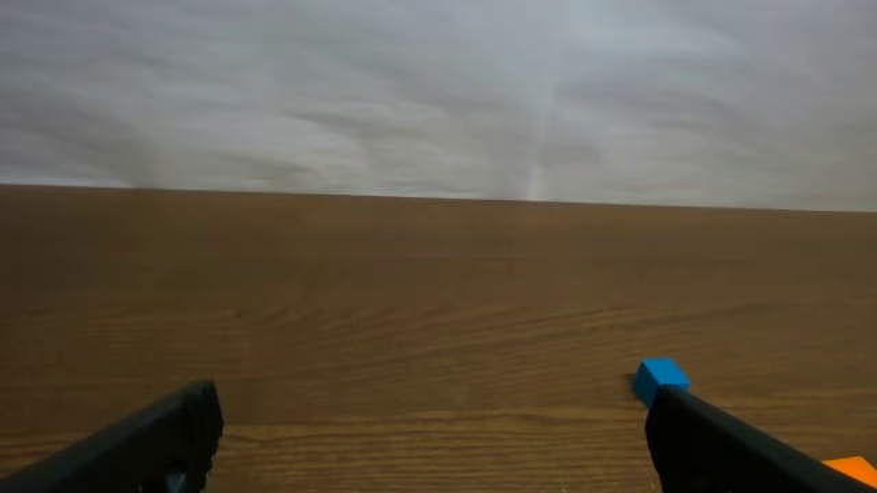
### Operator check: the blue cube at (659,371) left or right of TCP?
right

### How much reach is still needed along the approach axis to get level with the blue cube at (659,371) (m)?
0.198

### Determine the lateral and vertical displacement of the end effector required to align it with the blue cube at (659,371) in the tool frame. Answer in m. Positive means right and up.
(0.163, -0.160)

